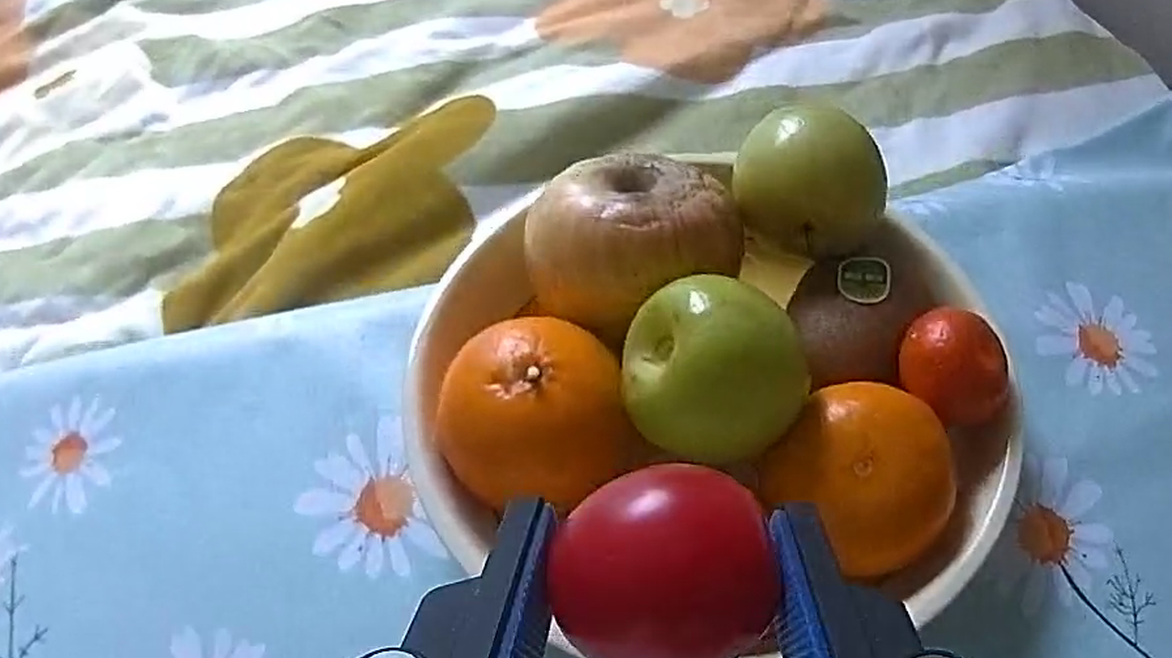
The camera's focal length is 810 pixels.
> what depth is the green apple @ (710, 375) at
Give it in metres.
0.210 metres
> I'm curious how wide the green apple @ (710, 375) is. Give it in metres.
0.050 metres
